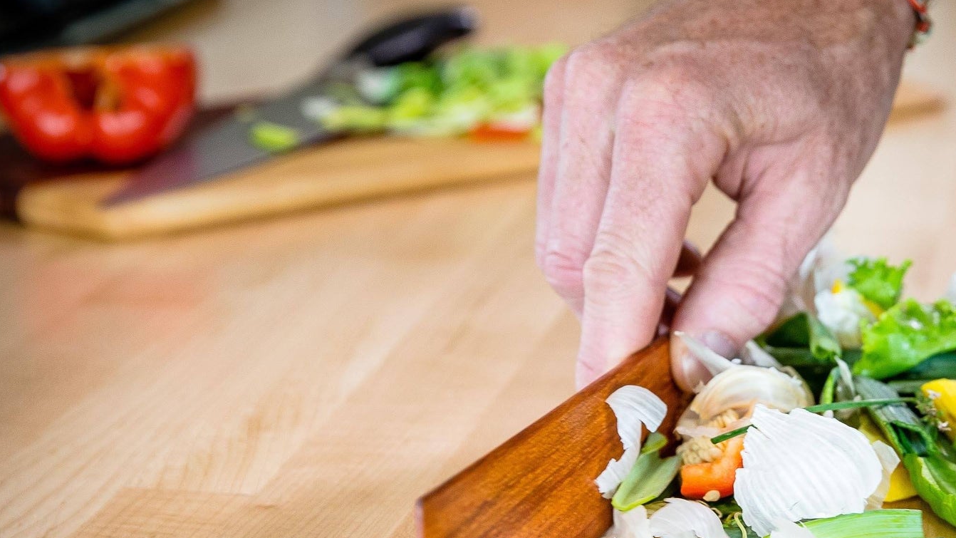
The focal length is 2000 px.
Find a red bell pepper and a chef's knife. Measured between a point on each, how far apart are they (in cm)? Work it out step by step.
Red bell pepper: at (95, 100), depth ≈ 107.4 cm
Chef's knife: at (291, 107), depth ≈ 111.0 cm
Gap in the image plane ≈ 9.8 cm
Depth gap = 111.0 - 107.4 = 3.6 cm
Total distance = √(gap in the image plane² + depth gap²) = √(9.8² + 3.6²) = 10.4 cm
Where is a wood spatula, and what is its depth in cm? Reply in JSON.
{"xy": [523, 514], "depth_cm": 64.3}
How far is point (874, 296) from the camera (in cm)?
75.3
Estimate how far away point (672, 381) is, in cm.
72.5
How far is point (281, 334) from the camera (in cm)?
86.8
